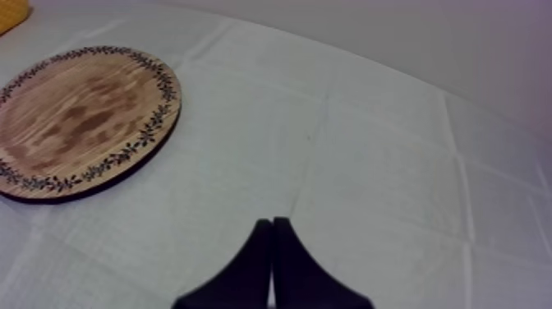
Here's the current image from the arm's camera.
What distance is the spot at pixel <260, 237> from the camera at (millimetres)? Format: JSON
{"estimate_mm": 94}

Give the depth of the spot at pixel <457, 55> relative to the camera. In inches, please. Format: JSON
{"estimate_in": 22.0}

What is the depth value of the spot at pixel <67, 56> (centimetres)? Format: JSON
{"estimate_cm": 39.7}

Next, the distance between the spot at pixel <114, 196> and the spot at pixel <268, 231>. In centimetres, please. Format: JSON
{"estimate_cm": 24.1}

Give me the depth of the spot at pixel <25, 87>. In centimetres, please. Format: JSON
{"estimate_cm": 33.6}

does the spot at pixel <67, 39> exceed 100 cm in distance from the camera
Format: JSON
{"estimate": false}

